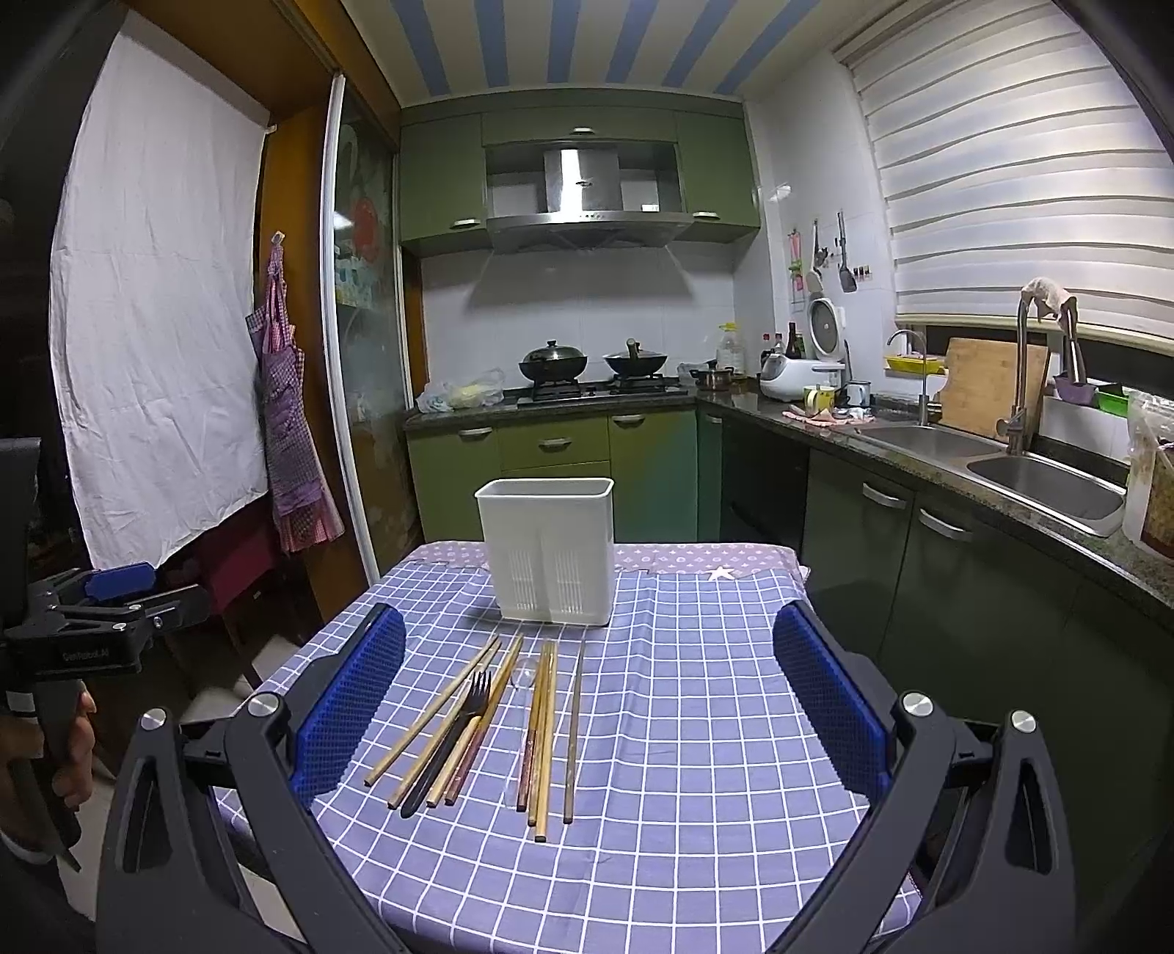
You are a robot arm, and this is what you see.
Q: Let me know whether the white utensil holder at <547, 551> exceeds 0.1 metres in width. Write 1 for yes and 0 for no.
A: 1
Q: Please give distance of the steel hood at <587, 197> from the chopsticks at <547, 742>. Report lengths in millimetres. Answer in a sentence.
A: As the crow flies, the steel hood at <587, 197> to the chopsticks at <547, 742> is 2198 millimetres.
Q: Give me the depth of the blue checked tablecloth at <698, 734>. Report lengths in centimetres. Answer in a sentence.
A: The z-distance from the camera to the blue checked tablecloth at <698, 734> is 32.5 centimetres.
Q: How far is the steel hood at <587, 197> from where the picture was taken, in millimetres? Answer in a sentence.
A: The depth of the steel hood at <587, 197> is 1852 millimetres.
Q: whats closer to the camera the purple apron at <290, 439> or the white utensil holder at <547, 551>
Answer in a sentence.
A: In this photo, of the purple apron at <290, 439> and the white utensil holder at <547, 551>, the one closer to the camera is the white utensil holder.
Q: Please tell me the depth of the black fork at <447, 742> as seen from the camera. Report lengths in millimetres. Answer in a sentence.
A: The camera is separated from the black fork at <447, 742> by 331 millimetres.
